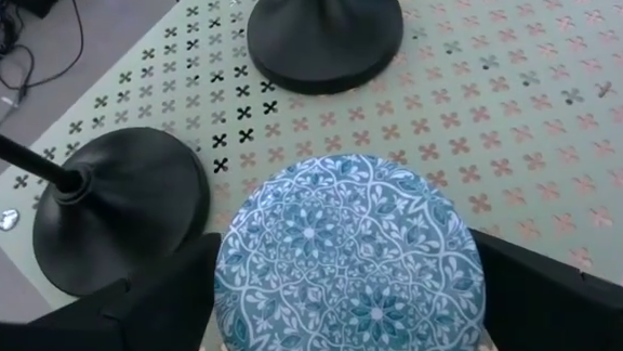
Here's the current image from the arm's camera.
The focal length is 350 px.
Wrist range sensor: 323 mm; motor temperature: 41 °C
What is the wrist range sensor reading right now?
323 mm
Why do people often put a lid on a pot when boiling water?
A lid keeps the heat in, so the water boils faster.
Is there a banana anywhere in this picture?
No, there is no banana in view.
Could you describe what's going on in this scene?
The camera looks down at a pale surface covered in small flower-shaped cutouts, with two round black bases standing on it. In the foreground is a rounded object with a blue and white floral pattern, with dark gripper parts on either side. Some dark cables lie in the top left corner, beyond the edge of the surface.
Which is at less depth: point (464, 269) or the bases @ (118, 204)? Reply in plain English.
Point (464, 269) is closer to the camera.
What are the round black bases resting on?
They are resting on the pale surface with the flower-shaped cutouts.
